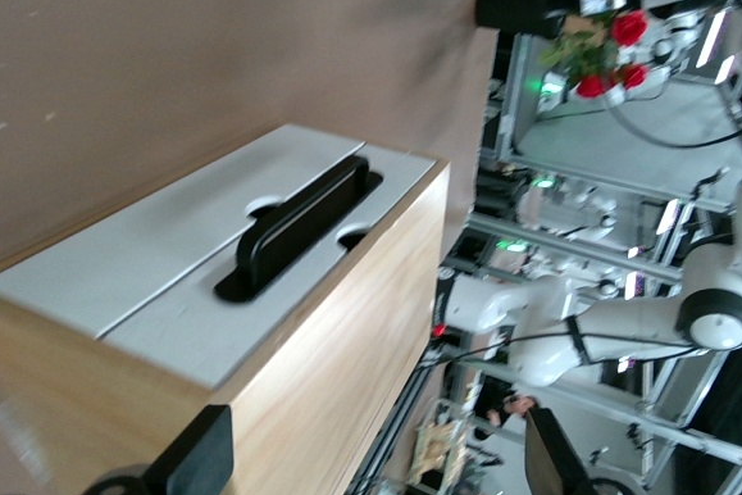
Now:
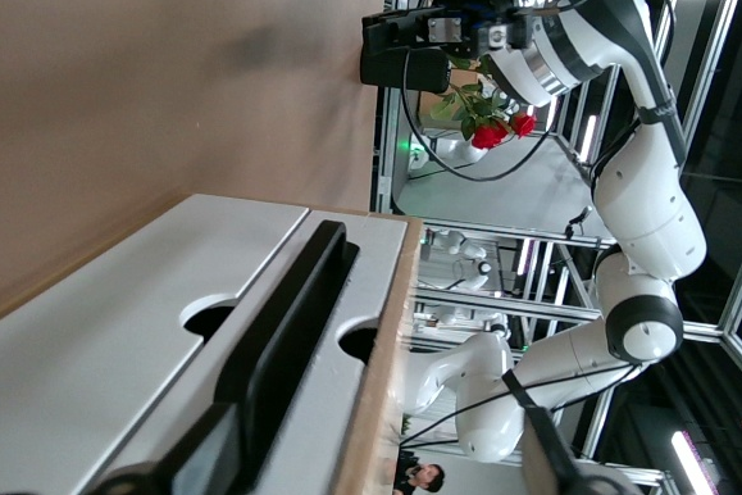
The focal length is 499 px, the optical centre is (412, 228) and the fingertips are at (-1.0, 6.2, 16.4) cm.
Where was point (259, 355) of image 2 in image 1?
[264, 232]
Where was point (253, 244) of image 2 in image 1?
[311, 165]
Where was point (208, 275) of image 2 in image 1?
[273, 182]
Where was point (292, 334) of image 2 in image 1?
[299, 226]
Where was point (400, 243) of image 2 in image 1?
[419, 177]
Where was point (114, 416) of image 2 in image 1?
[192, 254]
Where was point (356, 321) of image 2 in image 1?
[355, 227]
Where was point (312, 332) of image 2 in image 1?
[320, 229]
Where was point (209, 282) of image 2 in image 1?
[272, 188]
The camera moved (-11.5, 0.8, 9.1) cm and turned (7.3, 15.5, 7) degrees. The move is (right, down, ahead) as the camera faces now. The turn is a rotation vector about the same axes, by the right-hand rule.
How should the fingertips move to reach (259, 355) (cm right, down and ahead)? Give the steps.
Same point in image 1: (264, 232)
Lens distortion: small
Without the rotation = (264, 232) rotated by (-7.3, -15.5, -7) degrees = (103, 331)
Disparity in x = 103 − 259 = -156 px
Pixels from centre = 103 − 412 = -309 px
Depth = (focal length × move right − pixels from centre × move ahead) ÷ disparity = (499 × (-11.5) − (-309) × 9.1) ÷ (-156) = (-5738.5 − (-2811.9)) ÷ (-156) = -2926.6 ÷ (-156) = 18.8 cm
Right of the camera = (x − centre x) × depth ÷ focal length = (259 − 412) × 18.8 ÷ 499 = -5.8 cm
Down from the camera = (y − centre y) × depth ÷ focal length = (355 − 228) × 18.8 ÷ 499 = 4.8 cm
From the fingertips = (right, down, depth) − fingertips = (-5.8, 4.8, 18.8) − (-1.0, 6.2, 16.4) = (-4.8, -1.4, 2.4) cm
Between the fingers? no
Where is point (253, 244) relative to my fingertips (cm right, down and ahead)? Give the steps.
Same point in image 1: (311, 165)
Lens distortion: small
Without the rotation = (311, 165) rotated by (-7.3, -15.5, -7) degrees = (156, 249)
Disparity in x = 156 − 253 = -97 px
Pixels from centre = 156 − 412 = -256 px
Depth = (focal length × move right − pixels from centre × move ahead) ÷ disparity = (499 × (-11.5) − (-256) × 9.1) ÷ (-97) = (-5738.5 − (-2329.6)) ÷ (-97) = -3408.9 ÷ (-97) = 35.1 cm
Right of the camera = (x − centre x) × depth ÷ focal length = (253 − 412) × 35.1 ÷ 499 = -11.2 cm
Down from the camera = (y − centre y) × depth ÷ focal length = (244 − 228) × 35.1 ÷ 499 = 1.1 cm
From the fingertips = (right, down, depth) − fingertips = (-11.2, 1.1, 35.1) − (-1.0, 6.2, 16.4) = (-10.2, -5.1, 18.7) cm
Between the fingers? no
